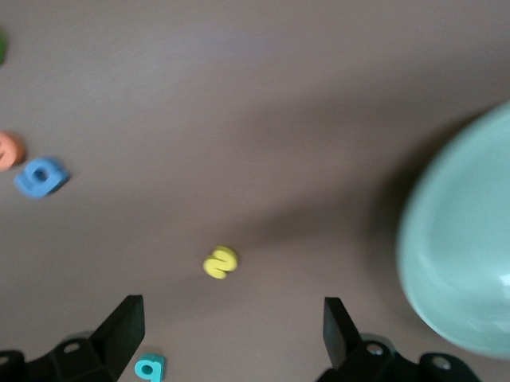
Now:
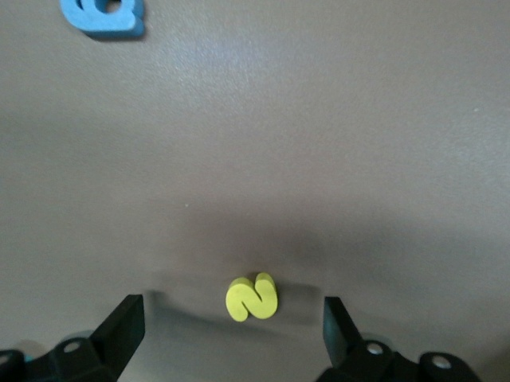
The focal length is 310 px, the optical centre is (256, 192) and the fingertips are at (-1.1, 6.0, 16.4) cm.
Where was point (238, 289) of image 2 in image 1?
[210, 263]
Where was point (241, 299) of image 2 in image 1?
[214, 267]
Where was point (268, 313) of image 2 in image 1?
[234, 265]
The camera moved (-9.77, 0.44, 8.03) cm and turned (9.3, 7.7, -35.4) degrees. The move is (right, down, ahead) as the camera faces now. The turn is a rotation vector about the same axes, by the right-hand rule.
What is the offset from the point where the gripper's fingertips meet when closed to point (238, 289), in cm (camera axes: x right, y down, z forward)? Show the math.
Same point in image 1: (210, 263)
Lens distortion: small
Corrected for the turn = (210, 263) rotated by (-9.3, -7.7, 35.4) degrees = (114, 262)
Disparity in x = 114 - 238 = -124 px
Pixels from centre = 114 - 256 = -142 px
Depth = (focal length · move right - pixels from centre · move ahead) / disparity = (310 · (-9.77) - (-142) · 8.03) / (-124) = (-3028.7 - (-1140.26)) / (-124) = -1888.44 / (-124) = 15.2 cm
Right of the camera = (x - centre x) · depth / focal length = (238 - 256) · 15.2 / 310 = -0.9 cm
Down from the camera = (y - centre y) · depth / focal length = (289 - 192) · 15.2 / 310 = 4.8 cm
Offset = (right, down, depth) - fingertips = (-0.9, 4.8, 15.2) - (-1.1, 6.0, 16.4) = (0.2, -1.2, -1.2) cm
Between the fingers? maybe
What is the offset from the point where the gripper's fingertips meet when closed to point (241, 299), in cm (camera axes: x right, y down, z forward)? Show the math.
Same point in image 1: (214, 267)
Lens distortion: small
Corrected for the turn = (214, 267) rotated by (-9.3, -7.7, 35.4) degrees = (115, 268)
Disparity in x = 115 - 241 = -126 px
Pixels from centre = 115 - 256 = -141 px
Depth = (focal length · move right - pixels from centre · move ahead) / disparity = (310 · (-9.77) - (-141) · 8.03) / (-126) = (-3028.7 - (-1132.23)) / (-126) = -1896.47 / (-126) = 15.1 cm
Right of the camera = (x - centre x) · depth / focal length = (241 - 256) · 15.1 / 310 = -0.7 cm
Down from the camera = (y - centre y) · depth / focal length = (299 - 192) · 15.1 / 310 = 5.2 cm
Offset = (right, down, depth) - fingertips = (-0.7, 5.2, 15.1) - (-1.1, 6.0, 16.4) = (0.4, -0.8, -1.3) cm
Between the fingers? yes
